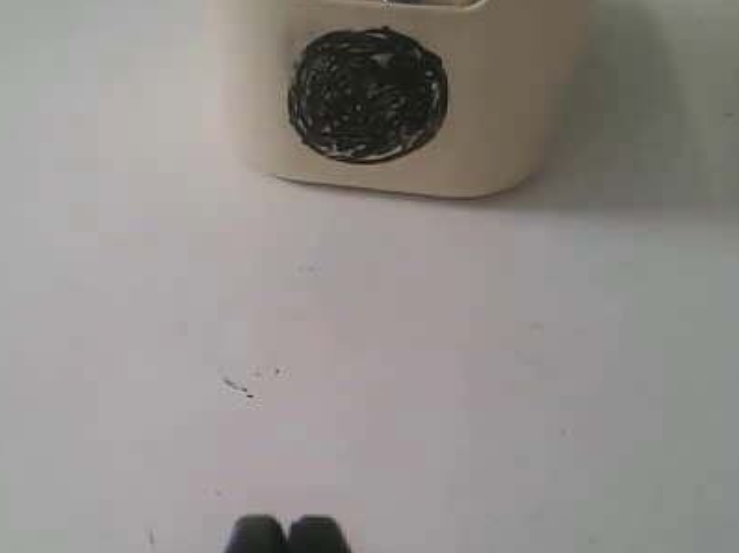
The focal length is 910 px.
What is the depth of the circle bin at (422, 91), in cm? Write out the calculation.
Real span ≈ 14.7 cm
Edge pixels: (221, 65), (572, 65)
Span in pixels = 572 − 221 = 351 px
Depth = focal length × real span ÷ span in pixels = 910 × 14.7 ÷ 351 = 38.1 cm
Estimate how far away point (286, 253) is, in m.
0.39
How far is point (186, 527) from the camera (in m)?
0.28
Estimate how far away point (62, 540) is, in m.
0.28
